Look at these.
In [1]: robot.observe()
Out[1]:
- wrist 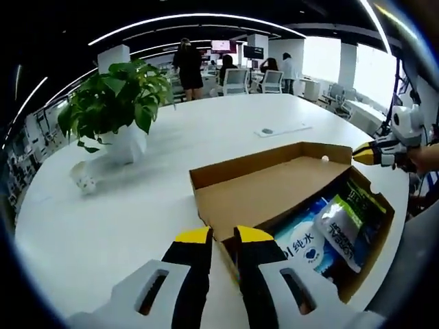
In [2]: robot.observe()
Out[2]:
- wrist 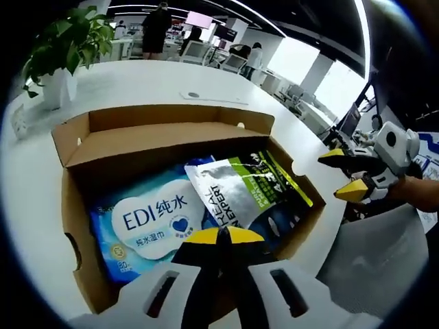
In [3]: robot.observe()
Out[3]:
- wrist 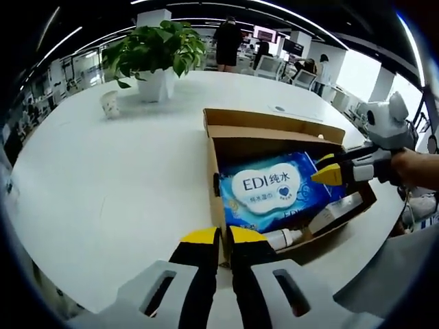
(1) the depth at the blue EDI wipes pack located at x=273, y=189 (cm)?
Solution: approximately 20.7 cm
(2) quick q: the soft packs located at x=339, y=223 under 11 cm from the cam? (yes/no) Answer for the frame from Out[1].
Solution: no
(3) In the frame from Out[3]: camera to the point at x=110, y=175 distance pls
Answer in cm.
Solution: approximately 23.1 cm
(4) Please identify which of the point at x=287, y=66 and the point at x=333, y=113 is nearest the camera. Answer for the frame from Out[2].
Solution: the point at x=333, y=113
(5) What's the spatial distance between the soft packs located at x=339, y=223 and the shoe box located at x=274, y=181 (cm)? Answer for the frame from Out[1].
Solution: approximately 13.8 cm
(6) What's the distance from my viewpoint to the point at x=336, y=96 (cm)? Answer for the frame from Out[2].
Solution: approximately 325.0 cm
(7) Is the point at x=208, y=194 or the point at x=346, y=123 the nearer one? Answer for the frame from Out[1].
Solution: the point at x=208, y=194
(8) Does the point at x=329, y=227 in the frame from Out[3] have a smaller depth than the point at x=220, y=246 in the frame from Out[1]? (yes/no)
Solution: no
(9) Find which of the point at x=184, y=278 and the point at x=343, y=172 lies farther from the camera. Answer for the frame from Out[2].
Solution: the point at x=343, y=172
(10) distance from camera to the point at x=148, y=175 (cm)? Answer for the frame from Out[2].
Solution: approximately 14.9 cm
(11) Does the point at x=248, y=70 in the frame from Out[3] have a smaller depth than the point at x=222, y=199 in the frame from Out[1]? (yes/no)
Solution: no
